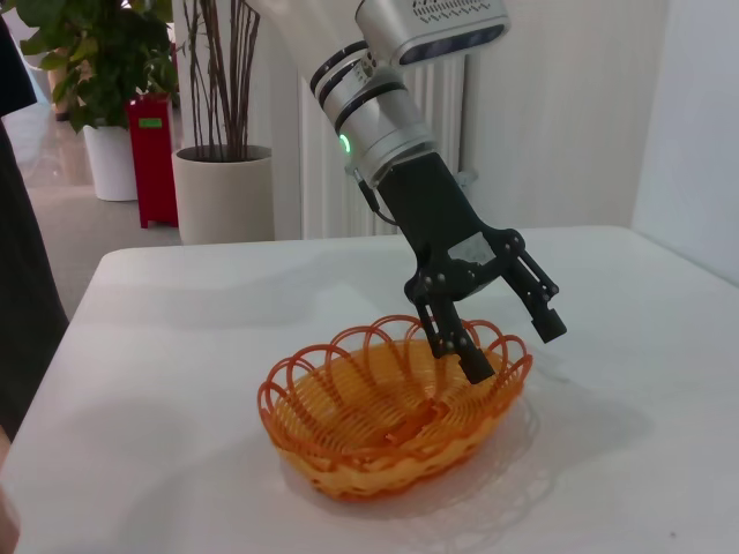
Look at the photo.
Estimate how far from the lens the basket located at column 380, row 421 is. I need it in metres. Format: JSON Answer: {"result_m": 0.446}
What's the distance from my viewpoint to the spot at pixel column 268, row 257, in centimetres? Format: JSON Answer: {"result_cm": 74.4}
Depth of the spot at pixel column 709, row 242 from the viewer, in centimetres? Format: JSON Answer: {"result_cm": 72.2}
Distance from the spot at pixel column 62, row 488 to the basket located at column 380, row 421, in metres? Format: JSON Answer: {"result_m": 0.185}
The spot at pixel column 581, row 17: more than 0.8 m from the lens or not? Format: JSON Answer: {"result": true}
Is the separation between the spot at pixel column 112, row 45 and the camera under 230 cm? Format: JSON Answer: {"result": false}
